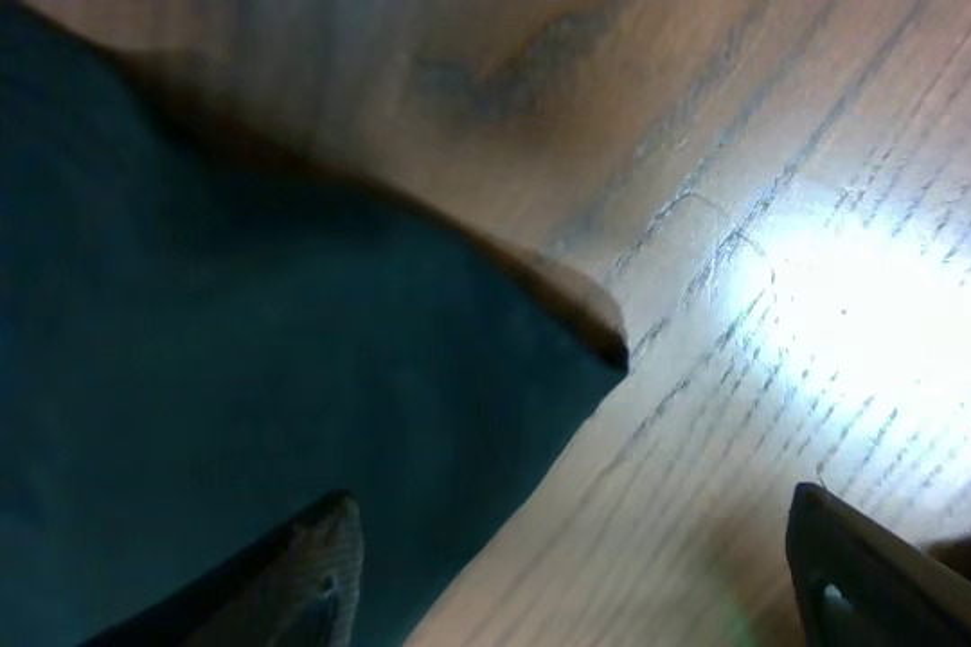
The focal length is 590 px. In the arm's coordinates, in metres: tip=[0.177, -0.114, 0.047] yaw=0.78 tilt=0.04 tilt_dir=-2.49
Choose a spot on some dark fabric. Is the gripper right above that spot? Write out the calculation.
Dark fabric: at (274, 349)
Where the gripper would land: (580, 354)
Offset right in the picture: about -0.083 m
Offset up in the picture: about -0.001 m
Picture right, in the arm's axes = (cos(yaw), sin(yaw)) = (cos(0.78), sin(0.78)) = (0.711, 0.703)
Picture up, in the arm's axes = (-sin(yaw), cos(yaw)) = (-0.703, 0.711)
Move = offset right * picture right + offset up * picture up = -0.083 * (0.711, 0.703) + (-0.001) * (-0.703, 0.711) = (-0.058, -0.059) m
Target = tip + move = (0.177, -0.114) + (-0.058, -0.059) = (0.119, -0.173) m
Length of the move = sqrt((-0.058)^2 + (-0.059)^2) = 0.083 m
Lined up (within 0.02 m)? 0.083 >= 0.02, so no
